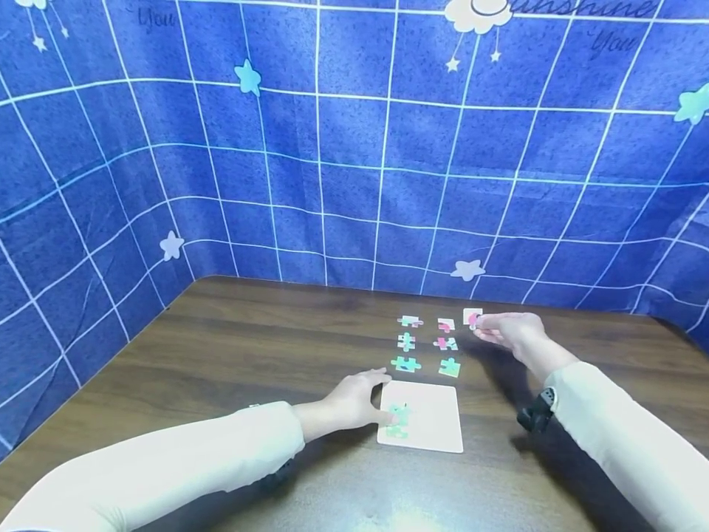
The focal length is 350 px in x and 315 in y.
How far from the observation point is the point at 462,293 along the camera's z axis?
2.417 feet

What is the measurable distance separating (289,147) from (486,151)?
1.020 feet

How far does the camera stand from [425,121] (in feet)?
1.67

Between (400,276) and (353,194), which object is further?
(400,276)

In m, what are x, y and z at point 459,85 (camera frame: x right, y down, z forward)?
(0.139, -0.267, 0.466)

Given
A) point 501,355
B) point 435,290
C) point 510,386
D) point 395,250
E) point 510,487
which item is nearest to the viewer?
point 510,487

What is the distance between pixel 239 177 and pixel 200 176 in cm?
8.1

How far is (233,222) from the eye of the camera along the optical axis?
28.56 inches

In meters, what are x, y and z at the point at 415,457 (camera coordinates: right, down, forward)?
(0.077, 0.266, 0.440)

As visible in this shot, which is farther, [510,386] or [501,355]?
[501,355]

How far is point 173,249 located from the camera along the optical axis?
2.364 ft

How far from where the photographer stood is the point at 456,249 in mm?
644

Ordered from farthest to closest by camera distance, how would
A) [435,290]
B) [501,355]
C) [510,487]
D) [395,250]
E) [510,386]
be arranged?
[435,290], [395,250], [501,355], [510,386], [510,487]

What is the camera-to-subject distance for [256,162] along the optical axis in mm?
625

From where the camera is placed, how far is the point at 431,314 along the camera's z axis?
697mm

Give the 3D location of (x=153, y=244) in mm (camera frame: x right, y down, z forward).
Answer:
(-377, -45, 667)

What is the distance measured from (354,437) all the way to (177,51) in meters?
0.67

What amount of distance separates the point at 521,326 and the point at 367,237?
0.32 meters

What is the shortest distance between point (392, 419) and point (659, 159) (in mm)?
562

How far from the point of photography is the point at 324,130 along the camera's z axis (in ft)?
1.76

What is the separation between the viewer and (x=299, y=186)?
0.63 m

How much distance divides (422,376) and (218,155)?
54.4 cm
